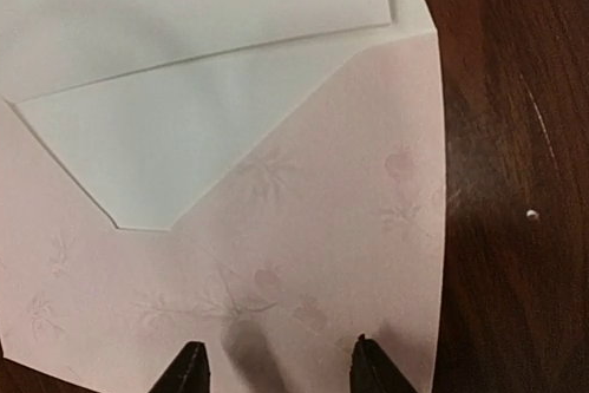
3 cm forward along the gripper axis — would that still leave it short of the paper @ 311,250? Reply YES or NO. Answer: NO.
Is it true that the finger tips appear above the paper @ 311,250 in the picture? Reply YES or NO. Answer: NO.
